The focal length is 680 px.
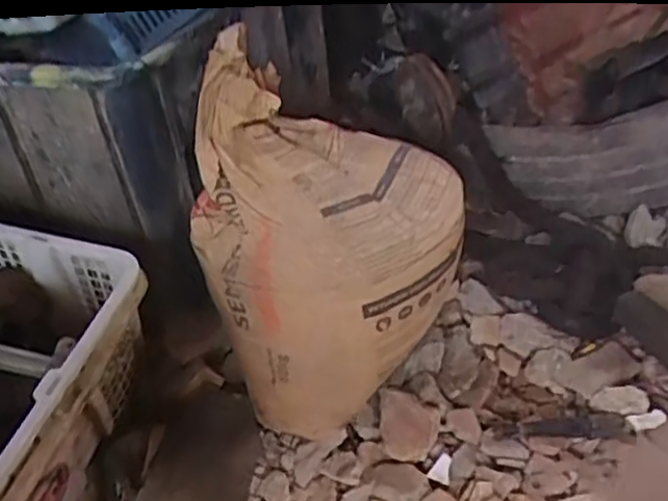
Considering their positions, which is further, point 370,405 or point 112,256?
point 370,405

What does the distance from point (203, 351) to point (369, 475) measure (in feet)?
0.828

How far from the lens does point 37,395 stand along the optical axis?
0.596 metres

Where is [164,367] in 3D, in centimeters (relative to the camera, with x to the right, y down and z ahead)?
(-20.8, 14.4, 83.9)

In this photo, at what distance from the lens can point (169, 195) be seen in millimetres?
776

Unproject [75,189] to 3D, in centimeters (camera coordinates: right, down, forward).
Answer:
(-30.4, -7.2, 80.3)

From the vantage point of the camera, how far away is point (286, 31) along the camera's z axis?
1005 mm

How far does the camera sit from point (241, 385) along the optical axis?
819 mm

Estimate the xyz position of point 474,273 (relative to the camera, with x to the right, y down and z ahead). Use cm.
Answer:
(18.8, 3.1, 91.2)

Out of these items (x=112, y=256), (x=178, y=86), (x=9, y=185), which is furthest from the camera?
(x=9, y=185)

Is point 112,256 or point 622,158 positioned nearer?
point 112,256

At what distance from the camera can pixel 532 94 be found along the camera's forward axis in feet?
3.012

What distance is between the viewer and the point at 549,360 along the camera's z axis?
0.793 meters

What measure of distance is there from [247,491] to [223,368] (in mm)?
170

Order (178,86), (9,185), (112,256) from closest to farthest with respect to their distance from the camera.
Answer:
1. (112,256)
2. (178,86)
3. (9,185)

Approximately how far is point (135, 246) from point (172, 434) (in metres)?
0.227

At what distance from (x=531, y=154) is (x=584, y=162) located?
0.069m

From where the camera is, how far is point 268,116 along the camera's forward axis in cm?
85.3

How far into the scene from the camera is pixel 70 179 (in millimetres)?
796

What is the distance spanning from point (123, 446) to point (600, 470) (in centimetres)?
52.2

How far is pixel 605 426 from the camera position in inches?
28.88

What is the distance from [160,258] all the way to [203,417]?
0.195m
